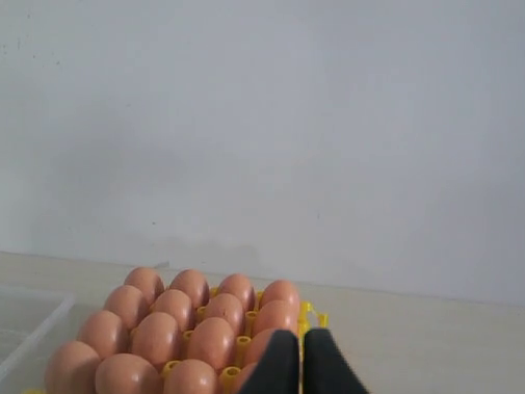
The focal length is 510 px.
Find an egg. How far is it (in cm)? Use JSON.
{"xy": [73, 364], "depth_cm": 39.9}
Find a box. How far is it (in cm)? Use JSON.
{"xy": [22, 324], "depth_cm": 51.4}
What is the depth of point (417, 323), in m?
0.631
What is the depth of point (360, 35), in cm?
60.3
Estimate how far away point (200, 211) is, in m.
0.693
